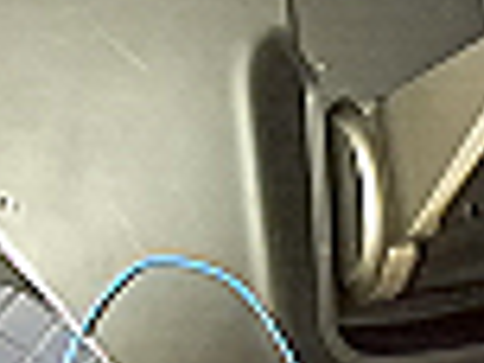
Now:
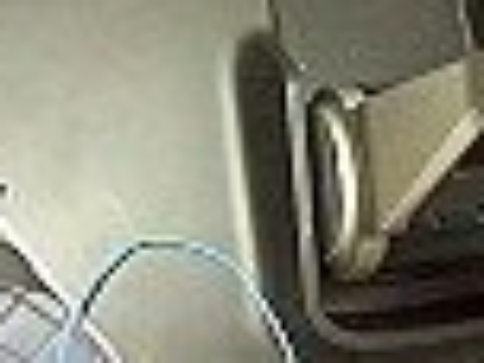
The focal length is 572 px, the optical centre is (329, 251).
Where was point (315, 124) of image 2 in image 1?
[334, 136]
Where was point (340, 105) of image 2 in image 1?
[359, 114]
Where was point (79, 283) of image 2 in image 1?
[85, 302]
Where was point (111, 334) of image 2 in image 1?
[112, 352]
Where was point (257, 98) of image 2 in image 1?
[273, 104]
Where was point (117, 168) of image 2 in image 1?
[123, 179]
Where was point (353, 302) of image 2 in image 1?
[366, 315]
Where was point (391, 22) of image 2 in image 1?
[415, 16]
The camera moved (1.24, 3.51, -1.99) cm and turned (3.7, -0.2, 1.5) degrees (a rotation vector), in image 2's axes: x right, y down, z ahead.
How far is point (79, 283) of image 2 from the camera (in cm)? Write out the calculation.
Same point in image 1: (85, 302)
Lens distortion: small
Without the rotation = (85, 302) rotated by (-3.7, 0.2, -1.5) degrees = (87, 346)
Shift in y = 346 - 283 = 63 px
Pixels from centre = 346 - 251 = 95 px
Depth = (focal length × move down - pixels from centre × move ahead) / shift = (572 × 3.51 - 95 × (-1.99)) / 63 = (2007.72 - (-189.05)) / 63 = 2196.77 / 63 = 34.9 cm
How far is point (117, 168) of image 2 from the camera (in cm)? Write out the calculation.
Same point in image 1: (123, 179)
Lens distortion: small
Without the rotation = (123, 179) rotated by (-3.7, 0.2, -1.5) degrees = (125, 222)
Shift in y = 222 - 168 = 54 px
Pixels from centre = 222 - 251 = -29 px
Depth = (focal length × move down - pixels from centre × move ahead) / shift = (572 × 3.51 - (-29) × (-1.99)) / 54 = (2007.72 - 57.71) / 54 = 1950.01 / 54 = 36.1 cm
